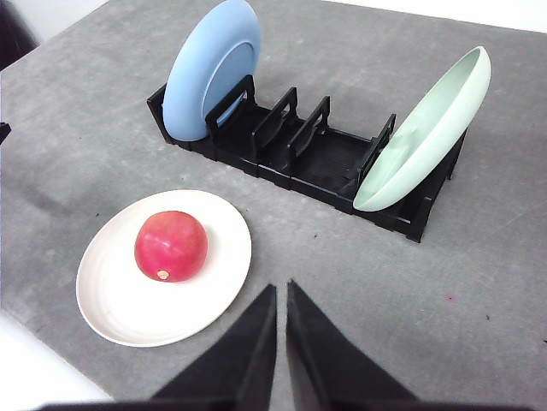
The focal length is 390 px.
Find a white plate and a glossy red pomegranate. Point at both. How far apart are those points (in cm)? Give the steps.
White plate: at (130, 308), depth: about 43.2 cm
Glossy red pomegranate: at (172, 239), depth: about 41.2 cm
Difference in the image plane: about 9.4 cm
Depth difference = 43.2 - 41.2 = 2.0 cm
Distance = sqrt(difference in the image plane^2 + depth difference^2) = sqrt(9.4^2 + 2.0^2) = 9.6 cm
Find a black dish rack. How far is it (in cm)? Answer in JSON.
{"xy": [312, 158], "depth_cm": 54.1}
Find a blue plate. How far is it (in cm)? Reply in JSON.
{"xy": [217, 56], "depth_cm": 45.5}
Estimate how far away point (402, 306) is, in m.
0.405
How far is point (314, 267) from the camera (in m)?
0.445
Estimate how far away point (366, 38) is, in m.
0.718
